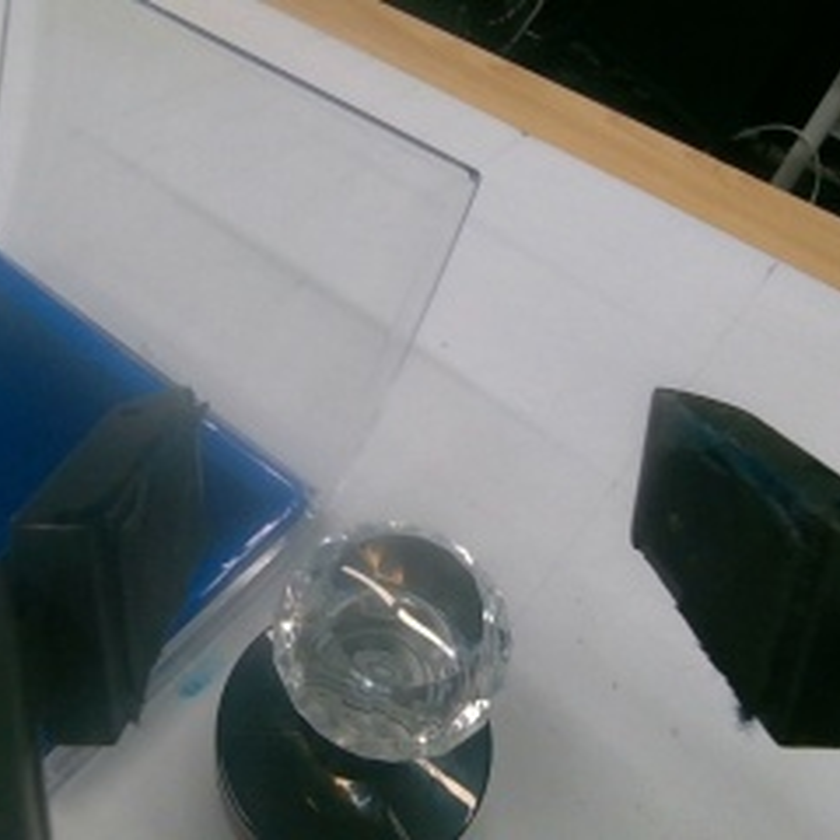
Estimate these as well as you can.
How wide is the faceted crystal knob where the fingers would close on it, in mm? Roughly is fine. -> Close to 33 mm.
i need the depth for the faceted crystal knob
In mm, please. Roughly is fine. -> Close to 105 mm.
